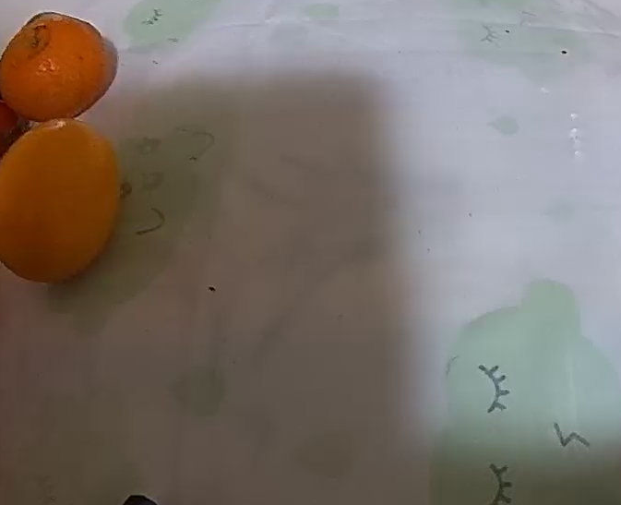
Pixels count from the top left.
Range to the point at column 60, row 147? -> about 13.4 centimeters
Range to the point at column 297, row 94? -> about 17.1 centimeters
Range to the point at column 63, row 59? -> about 16.5 centimeters
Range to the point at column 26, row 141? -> about 13.6 centimeters
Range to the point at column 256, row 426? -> about 11.9 centimeters
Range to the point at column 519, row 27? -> about 17.8 centimeters
